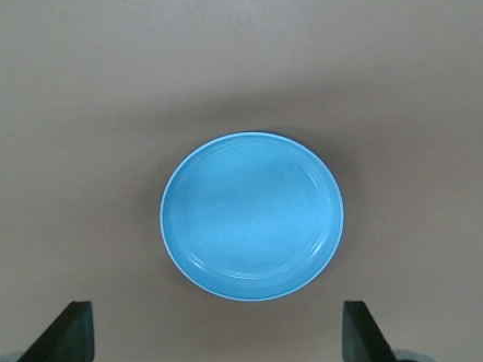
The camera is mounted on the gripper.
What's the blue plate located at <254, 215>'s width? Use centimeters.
19.6cm
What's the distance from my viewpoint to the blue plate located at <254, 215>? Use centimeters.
47.4cm
